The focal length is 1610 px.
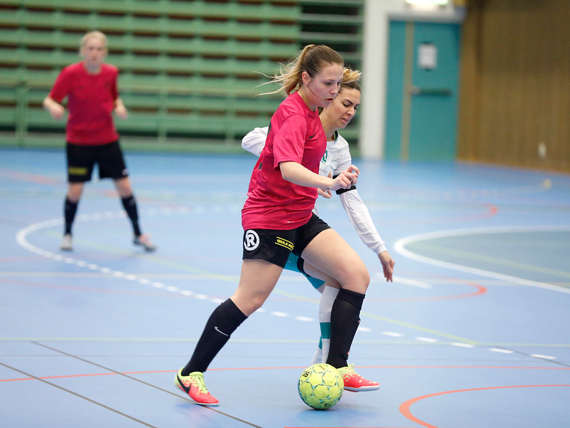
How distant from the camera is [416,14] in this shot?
34.8 metres

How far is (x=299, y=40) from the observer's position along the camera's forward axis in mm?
34811

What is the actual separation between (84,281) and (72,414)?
509 centimetres

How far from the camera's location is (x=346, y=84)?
662 cm

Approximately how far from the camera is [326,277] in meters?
6.79

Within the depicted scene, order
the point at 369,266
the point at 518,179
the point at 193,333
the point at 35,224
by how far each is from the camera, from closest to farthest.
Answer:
the point at 193,333 → the point at 369,266 → the point at 35,224 → the point at 518,179

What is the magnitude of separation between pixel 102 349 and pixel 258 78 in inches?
1088

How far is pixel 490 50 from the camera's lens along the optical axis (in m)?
34.2

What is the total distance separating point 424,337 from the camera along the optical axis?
862cm

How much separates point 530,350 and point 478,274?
4.10 meters

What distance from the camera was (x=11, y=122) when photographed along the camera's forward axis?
32920 mm

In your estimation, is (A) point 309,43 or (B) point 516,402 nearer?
(B) point 516,402

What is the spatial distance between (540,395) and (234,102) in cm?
2757

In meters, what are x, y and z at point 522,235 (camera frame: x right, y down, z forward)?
(2.39, 0.21, 16.23)

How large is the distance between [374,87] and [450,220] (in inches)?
694

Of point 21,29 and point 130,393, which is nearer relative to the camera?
point 130,393

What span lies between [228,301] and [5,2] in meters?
27.4

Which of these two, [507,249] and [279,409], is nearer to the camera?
[279,409]

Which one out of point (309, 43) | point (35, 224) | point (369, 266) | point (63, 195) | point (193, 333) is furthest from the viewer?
point (309, 43)

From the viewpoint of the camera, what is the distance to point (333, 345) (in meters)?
6.53

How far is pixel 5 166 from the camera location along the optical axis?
82.1ft

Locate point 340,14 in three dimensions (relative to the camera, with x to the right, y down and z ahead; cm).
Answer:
(122, -436, 3530)

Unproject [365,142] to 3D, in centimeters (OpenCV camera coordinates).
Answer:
(178, -158, 3561)
